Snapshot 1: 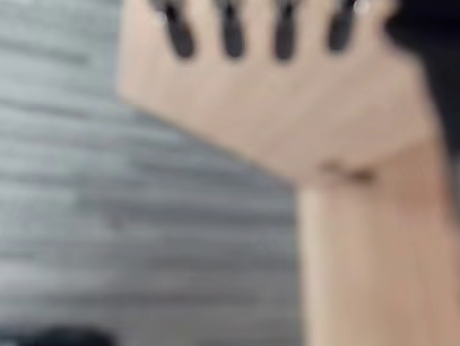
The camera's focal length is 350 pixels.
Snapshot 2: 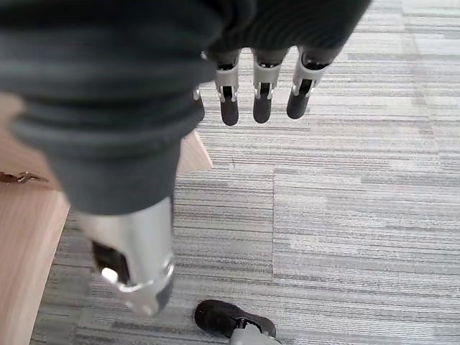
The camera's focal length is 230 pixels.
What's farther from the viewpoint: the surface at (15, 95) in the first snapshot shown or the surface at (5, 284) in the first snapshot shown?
surface at (15, 95) in the first snapshot shown
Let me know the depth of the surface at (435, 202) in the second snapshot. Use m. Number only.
0.533
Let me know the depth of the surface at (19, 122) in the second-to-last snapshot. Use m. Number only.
0.547
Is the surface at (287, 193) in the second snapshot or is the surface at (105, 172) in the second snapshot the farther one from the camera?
surface at (287, 193) in the second snapshot
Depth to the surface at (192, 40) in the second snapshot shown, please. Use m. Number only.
0.054
